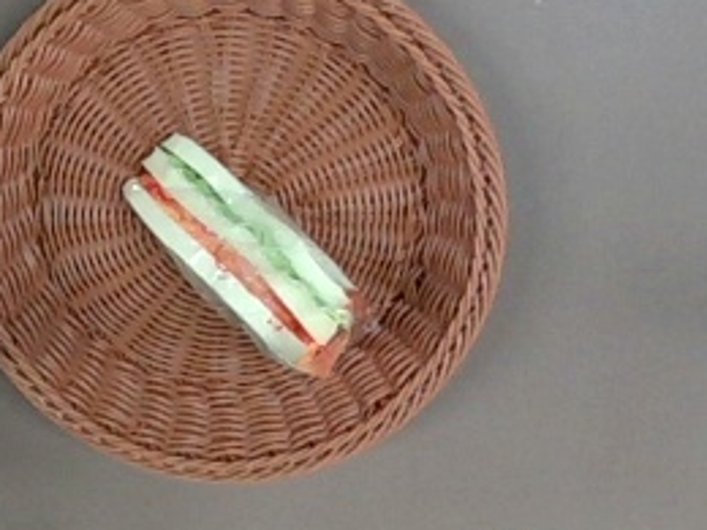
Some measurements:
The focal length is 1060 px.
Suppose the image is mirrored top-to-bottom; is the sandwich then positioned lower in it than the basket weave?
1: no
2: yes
1
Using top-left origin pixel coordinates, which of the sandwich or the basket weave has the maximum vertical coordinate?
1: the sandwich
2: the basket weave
1
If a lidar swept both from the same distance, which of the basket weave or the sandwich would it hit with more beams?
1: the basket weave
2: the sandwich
1
